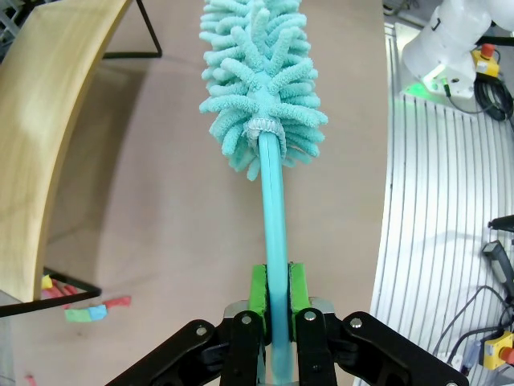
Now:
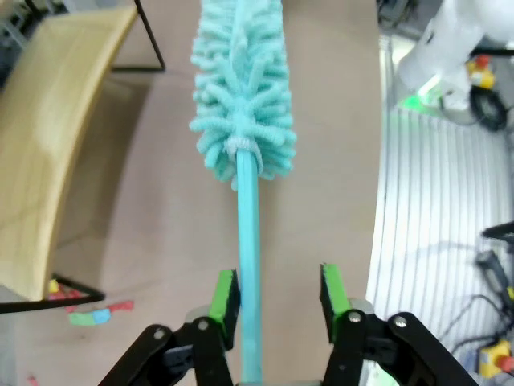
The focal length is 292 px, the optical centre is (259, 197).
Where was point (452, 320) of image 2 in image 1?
[457, 311]
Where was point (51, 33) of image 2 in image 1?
[43, 20]
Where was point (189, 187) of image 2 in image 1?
[187, 176]
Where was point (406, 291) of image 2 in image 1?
[412, 282]
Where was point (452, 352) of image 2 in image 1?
[455, 344]
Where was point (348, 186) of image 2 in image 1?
[354, 174]
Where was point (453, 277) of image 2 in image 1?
[459, 268]
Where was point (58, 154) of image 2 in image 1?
[47, 144]
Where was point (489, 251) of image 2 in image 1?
[495, 241]
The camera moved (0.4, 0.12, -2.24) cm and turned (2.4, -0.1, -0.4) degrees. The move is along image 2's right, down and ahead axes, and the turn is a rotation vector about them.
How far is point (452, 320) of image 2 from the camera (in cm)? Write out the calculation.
Match in image 1: (457, 311)
Lens distortion: too large to triangulate
Estimated depth: about 51.5 cm
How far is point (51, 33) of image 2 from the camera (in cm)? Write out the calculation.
Match in image 1: (43, 20)
Lens distortion: too large to triangulate
Estimated depth: about 32.1 cm
